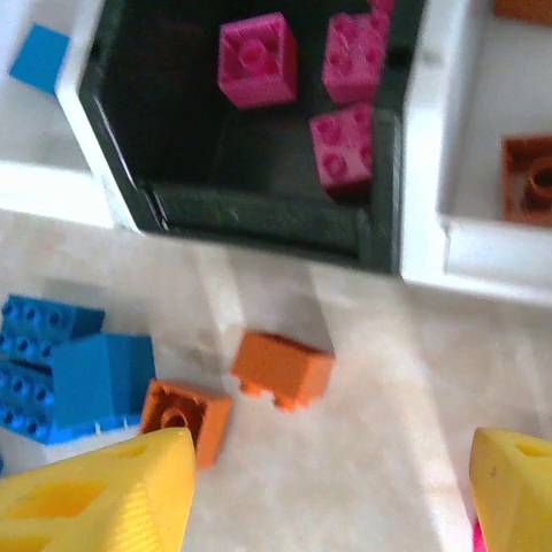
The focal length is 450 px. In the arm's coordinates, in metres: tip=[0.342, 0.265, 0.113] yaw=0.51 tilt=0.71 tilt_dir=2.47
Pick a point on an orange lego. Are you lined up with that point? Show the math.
Orange lego: pixel (273, 362)
Spot straight below the gripper: (407, 410)
Gap right in the picture ≈ -0.047 m
Gap up in the picture ≈ 0.019 m
Picture right, in the arm's axes = (cos(yaw), sin(yaw)) = (cos(0.51), sin(0.51)) = (0.873, 0.488)
Picture up, in the arm's axes = (-sin(yaw), cos(yaw)) = (-0.488, 0.873)
Move = gap right × picture right + gap up × picture up = -0.047 × (0.873, 0.488) + 0.019 × (-0.488, 0.873) = (-0.050, -0.006) m
New position = tip + move = (0.342, 0.265) + (-0.050, -0.006) = (0.292, 0.259) m
Length of the move = √((-0.050)² + (-0.006)²) = 0.050 m
Lined up (within 0.02 m)? 0.050 ≥ 0.02, so no
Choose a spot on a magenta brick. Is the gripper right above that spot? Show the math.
Magenta brick: pixel (342, 132)
Spot straight below the gripper: (407, 410)
Gap right in the picture ≈ -0.019 m
Gap up in the picture ≈ 0.115 m
Picture right, in the arm's axes = (cos(yaw), sin(yaw)) = (cos(0.51), sin(0.51)) = (0.873, 0.488)
Picture up, in the arm's axes = (-sin(yaw), cos(yaw)) = (-0.488, 0.873)
Move = gap right × picture right + gap up × picture up = -0.019 × (0.873, 0.488) + 0.115 × (-0.488, 0.873) = (-0.073, 0.091) m
New position = tip + move = (0.342, 0.265) + (-0.073, 0.091) = (0.269, 0.356) m
Length of the move = √((-0.073)² + 0.091²) = 0.117 m
Lined up (within 0.02 m)? 0.117 ≥ 0.02, so no
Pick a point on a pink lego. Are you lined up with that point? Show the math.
Pink lego: pixel (257, 62)
Spot straight below the gripper: (407, 410)
Gap right in the picture ≈ -0.061 m
Gap up in the picture ≈ 0.160 m
Picture right, in the arm's axes = (cos(yaw), sin(yaw)) = (cos(0.51), sin(0.51)) = (0.873, 0.488)
Picture up, in the arm's axes = (-sin(yaw), cos(yaw)) = (-0.488, 0.873)
Move = gap right × picture right + gap up × picture up = -0.061 × (0.873, 0.488) + 0.160 × (-0.488, 0.873) = (-0.131, 0.110) m
New position = tip + move = (0.342, 0.265) + (-0.131, 0.110) = (0.211, 0.375) m
Length of the move = √((-0.131)² + 0.110²) = 0.171 m
Lined up (within 0.02 m)? 0.171 ≥ 0.02, so no
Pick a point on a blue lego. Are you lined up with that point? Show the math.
Blue lego: pixel (39, 60)
Spot straight below the gripper: (407, 410)
Gap right in the picture ≈ -0.181 m
Gap up in the picture ≈ 0.178 m
Picture right, in the arm's axes = (cos(yaw), sin(yaw)) = (cos(0.51), sin(0.51)) = (0.873, 0.488)
Picture up, in the arm's axes = (-sin(yaw), cos(yaw)) = (-0.488, 0.873)
Move = gap right × picture right + gap up × picture up = -0.181 × (0.873, 0.488) + 0.178 × (-0.488, 0.873) = (-0.245, 0.067) m
New position = tip + move = (0.342, 0.265) + (-0.245, 0.067) = (0.097, 0.332) m
Length of the move = √((-0.245)² + 0.067²) = 0.254 m
Lined up (within 0.02 m)? 0.254 ≥ 0.02, so no
